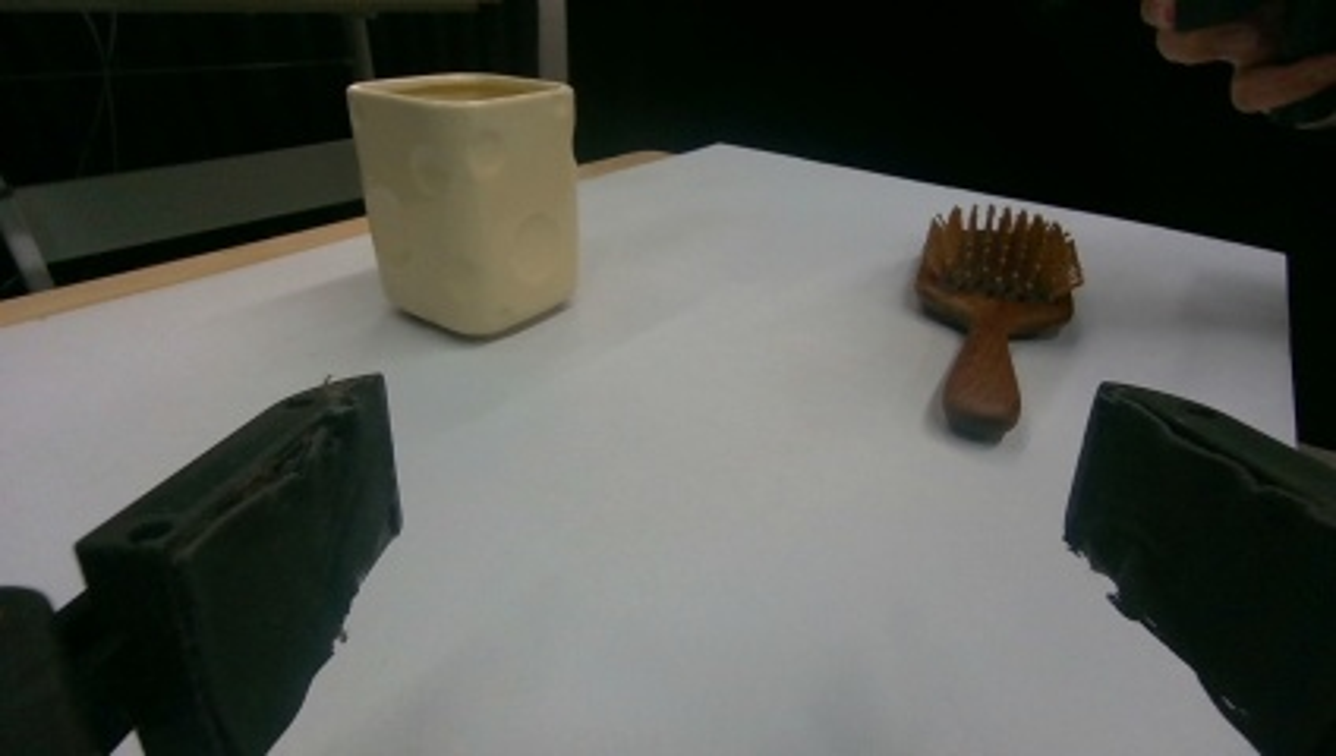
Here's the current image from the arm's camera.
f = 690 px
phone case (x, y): Phone case not visible.
